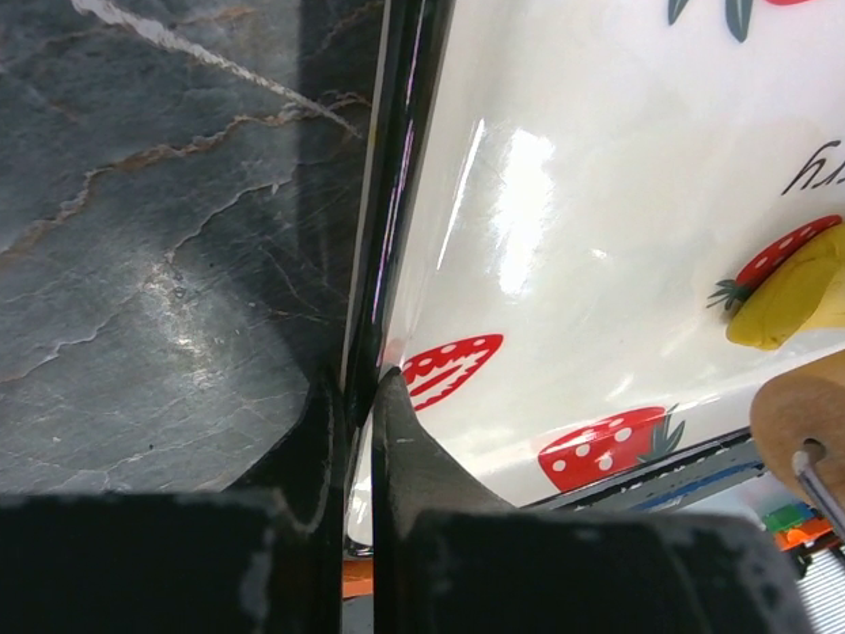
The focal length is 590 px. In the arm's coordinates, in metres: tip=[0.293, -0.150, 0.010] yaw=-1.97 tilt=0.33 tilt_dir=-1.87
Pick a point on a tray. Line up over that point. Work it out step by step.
Tray: at (626, 322)
Going straight down, the gripper lands at: (357, 373)
Error right in the picture ≈ 0.087 m
Error up in the picture ≈ -0.013 m, after correcting for the viewing angle (in raw pixels, the point is above the landing spot)
Picture right, in the arm's axes = (cos(yaw), sin(yaw)) = (cos(-1.97), sin(-1.97)) = (-0.389, -0.921)
Picture up, in the arm's axes = (-sin(yaw), cos(yaw)) = (0.921, -0.389)
Move = error right * picture right + error up * picture up = 0.087 * (-0.389, -0.921) + (-0.013) * (0.921, -0.389) = (-0.046, -0.075) m
Target = tip + move = (0.293, -0.150) + (-0.046, -0.075) = (0.247, -0.225) m
Distance to move = sqrt((-0.046)^2 + (-0.075)^2) = 0.088 m
Lined up to begin with (within 0.02 m)? 0.088 >= 0.02, so no
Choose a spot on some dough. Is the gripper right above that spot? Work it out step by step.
Dough: at (828, 284)
Going straight down, the gripper lands at: (357, 373)
Error right in the picture ≈ 0.144 m
Error up in the picture ≈ -0.002 m
Picture right, in the arm's axes = (cos(yaw), sin(yaw)) = (cos(-1.97), sin(-1.97)) = (-0.389, -0.921)
Picture up, in the arm's axes = (-sin(yaw), cos(yaw)) = (0.921, -0.389)
Move = error right * picture right + error up * picture up = 0.144 * (-0.389, -0.921) + (-0.002) * (0.921, -0.389) = (-0.058, -0.132) m
Target = tip + move = (0.293, -0.150) + (-0.058, -0.132) = (0.235, -0.282) m
Distance to move = sqrt((-0.058)^2 + (-0.132)^2) = 0.144 m
Lined up (within 0.02 m)? 0.144 >= 0.02, so no
